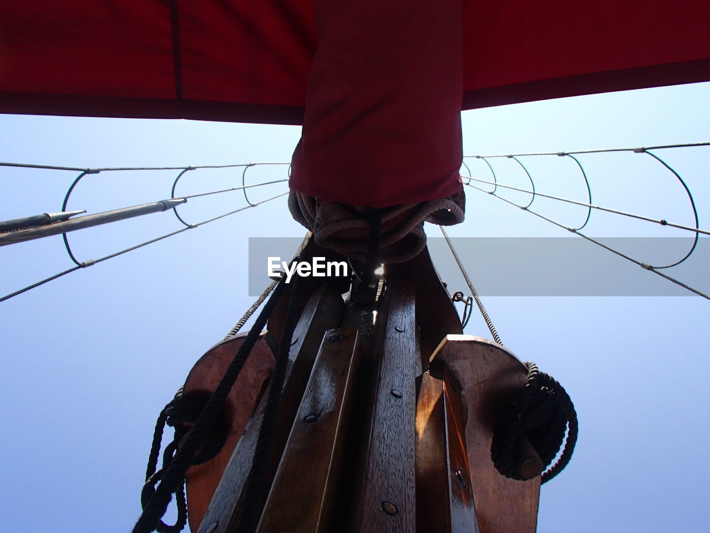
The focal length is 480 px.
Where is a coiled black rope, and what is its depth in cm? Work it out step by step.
Pixel: (536, 425)
Edges: (516, 479), (554, 380)
Span in pixels = sqrt((554 - 516)^2 + (479 - 380)^2) = 106 px
Actual span: about 25.0 cm
Depth = focal length * actual span / span in pixels = 480 * 25.0 / 106 = 113.2 cm
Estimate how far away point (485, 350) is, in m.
1.117
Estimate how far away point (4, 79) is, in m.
1.583
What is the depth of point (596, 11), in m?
1.621
